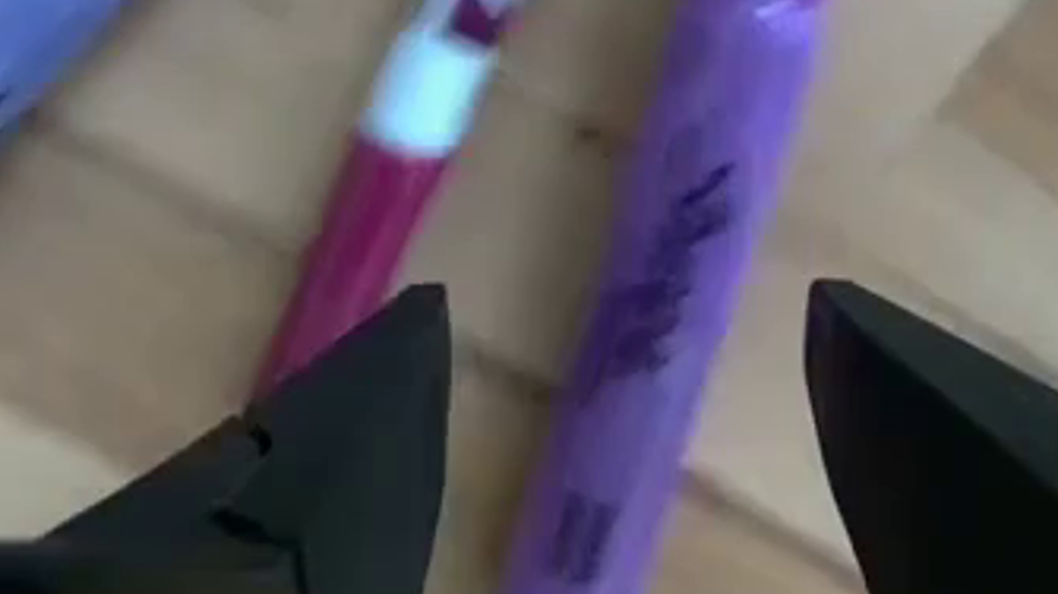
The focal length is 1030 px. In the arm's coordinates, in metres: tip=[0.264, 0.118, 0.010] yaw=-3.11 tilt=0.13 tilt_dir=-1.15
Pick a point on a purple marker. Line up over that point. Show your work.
Purple marker: pixel (690, 304)
Where the gripper would land: (628, 307)
Error right in the image ≈ 0.007 m
Error up in the image ≈ 0.001 m
Image right, in the arm's axes = (cos(yaw), sin(yaw)) = (cos(-3.11), sin(-3.11)) = (-1.000, -0.032)
Image up, in the arm's axes = (-sin(yaw), cos(yaw)) = (0.032, -1.000)
Move = error right × image right + error up × image up = 0.007 × (-1.000, -0.032) + 0.001 × (0.032, -1.000) = (-0.007, -0.001) m
Target = tip + move = (0.264, 0.118) + (-0.007, -0.001) = (0.257, 0.117) m
Distance to move = √((-0.007)² + (-0.001)²) = 0.007 m
Lined up before the move (within 0.02 m)? 0.007 < 0.02, so yes
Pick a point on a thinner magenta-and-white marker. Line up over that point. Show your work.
Thinner magenta-and-white marker: pixel (478, 23)
Where the gripper would land: (628, 307)
Error right in the image ≈ -0.016 m
Error up in the image ≈ 0.031 m
Image right, in the arm's axes = (cos(yaw), sin(yaw)) = (cos(-3.11), sin(-3.11)) = (-1.000, -0.032)
Image up, in the arm's axes = (-sin(yaw), cos(yaw)) = (0.032, -1.000)
Move = error right × image right + error up × image up = -0.016 × (-1.000, -0.032) + 0.031 × (0.032, -1.000) = (0.017, -0.030) m
Target = tip + move = (0.264, 0.118) + (0.017, -0.030) = (0.281, 0.088) m
Distance to move = √(0.017² + (-0.030)²) = 0.034 m
Lined up before the move (within 0.02 m)? 0.034 ≥ 0.02, so no
